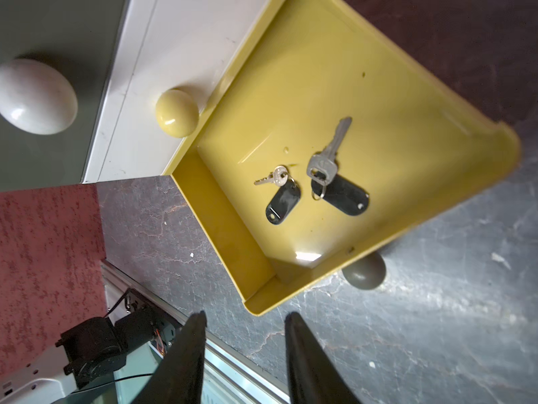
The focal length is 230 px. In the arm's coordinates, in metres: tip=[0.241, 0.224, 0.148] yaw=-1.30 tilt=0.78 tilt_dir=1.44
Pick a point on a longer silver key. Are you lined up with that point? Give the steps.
Longer silver key: pixel (324, 164)
Spot straight below the gripper: (349, 238)
Error right in the image ≈ -0.024 m
Error up in the image ≈ 0.058 m
Image right, in the arm's axes = (cos(yaw), sin(yaw)) = (cos(-1.30), sin(-1.30)) = (0.267, -0.964)
Image up, in the arm's axes = (-sin(yaw), cos(yaw)) = (0.964, 0.267)
Move = error right × image right + error up × image up = -0.024 × (0.267, -0.964) + 0.058 × (0.964, 0.267) = (0.050, 0.039) m
New position = tip + move = (0.241, 0.224) + (0.050, 0.039) = (0.291, 0.263) m
Length of the move = √(0.050² + 0.039²) = 0.063 m
Lined up (within 0.02 m)? 0.063 ≥ 0.02, so no
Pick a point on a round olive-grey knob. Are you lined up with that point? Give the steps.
Round olive-grey knob: pixel (363, 276)
Spot straight below the gripper: (349, 238)
Error right in the image ≈ 0.022 m
Error up in the image ≈ -0.010 m
Image right, in the arm's axes = (cos(yaw), sin(yaw)) = (cos(-1.30), sin(-1.30)) = (0.267, -0.964)
Image up, in the arm's axes = (-sin(yaw), cos(yaw)) = (0.964, 0.267)
Move = error right × image right + error up × image up = 0.022 × (0.267, -0.964) + (-0.010) × (0.964, 0.267) = (-0.004, -0.024) m
New position = tip + move = (0.241, 0.224) + (-0.004, -0.024) = (0.237, 0.200) m
Length of the move = √((-0.004)² + (-0.024)²) = 0.024 m
Lined up (within 0.02 m)? 0.024 ≥ 0.02, so no
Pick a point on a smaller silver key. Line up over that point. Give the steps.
Smaller silver key: pixel (280, 176)
Spot straight below the gripper: (349, 238)
Error right in the image ≈ -0.067 m
Error up in the image ≈ 0.044 m
Image right, in the arm's axes = (cos(yaw), sin(yaw)) = (cos(-1.30), sin(-1.30)) = (0.267, -0.964)
Image up, in the arm's axes = (-sin(yaw), cos(yaw)) = (0.964, 0.267)
Move = error right × image right + error up × image up = -0.067 × (0.267, -0.964) + 0.044 × (0.964, 0.267) = (0.025, 0.076) m
New position = tip + move = (0.241, 0.224) + (0.025, 0.076) = (0.266, 0.300) m
Length of the move = √(0.025² + 0.076²) = 0.080 m
Lined up to begin with (within 0.02 m)? 0.080 ≥ 0.02, so no
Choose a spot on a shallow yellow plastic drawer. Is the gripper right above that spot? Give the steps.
Shallow yellow plastic drawer: pixel (377, 105)
Spot straight below the gripper: (349, 238)
Error right in the image ≈ 0.011 m
Error up in the image ≈ 0.100 m
Image right, in the arm's axes = (cos(yaw), sin(yaw)) = (cos(-1.30), sin(-1.30)) = (0.267, -0.964)
Image up, in the arm's axes = (-sin(yaw), cos(yaw)) = (0.964, 0.267)
Move = error right × image right + error up × image up = 0.011 × (0.267, -0.964) + 0.100 × (0.964, 0.267) = (0.099, 0.016) m
New position = tip + move = (0.241, 0.224) + (0.099, 0.016) = (0.340, 0.240) m
Length of the move = √(0.099² + 0.016²) = 0.100 m
Lined up (within 0.02 m)? 0.100 ≥ 0.02, so no
